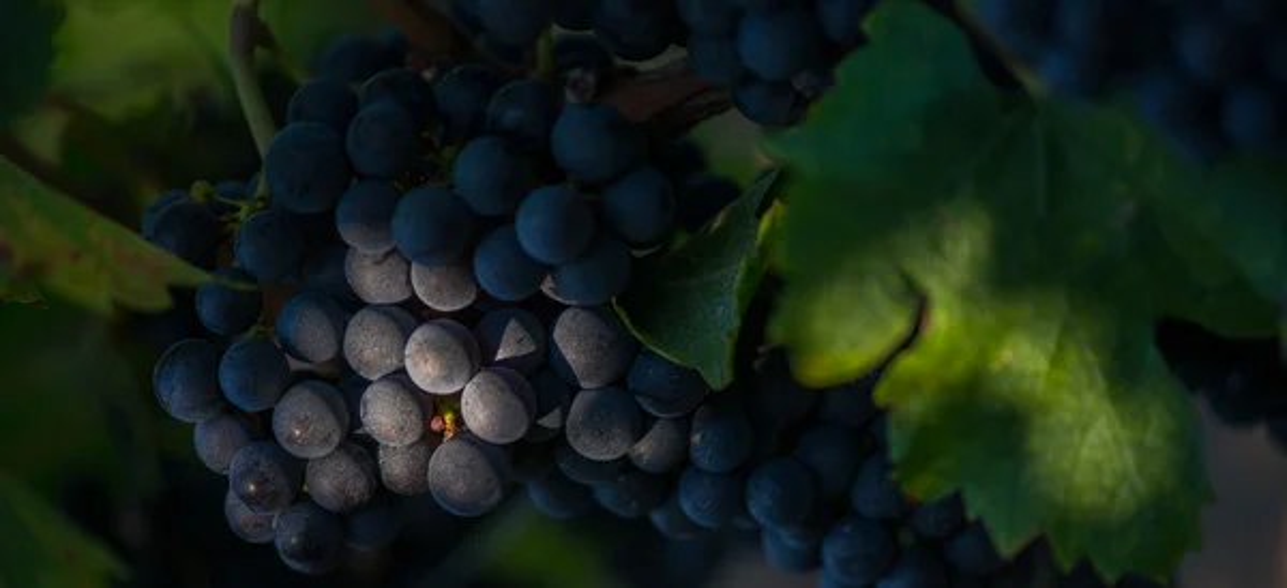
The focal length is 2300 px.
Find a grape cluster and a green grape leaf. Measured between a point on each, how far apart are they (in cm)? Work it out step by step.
Grape cluster: at (417, 299), depth ≈ 37.9 cm
Green grape leaf: at (702, 288), depth ≈ 37.2 cm
Gap across the image ≈ 4.7 cm
Depth gap = 37.9 - 37.2 = 0.7 cm
Distance = √(gap across the image² + depth gap²) = √(4.7² + 0.7²) = 4.8 cm
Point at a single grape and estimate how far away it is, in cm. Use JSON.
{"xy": [307, 168], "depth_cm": 36.6}
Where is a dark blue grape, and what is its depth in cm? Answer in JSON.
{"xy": [590, 346], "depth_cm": 37.3}
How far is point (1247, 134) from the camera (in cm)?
29.4
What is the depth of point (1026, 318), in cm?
33.1
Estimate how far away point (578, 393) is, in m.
0.380
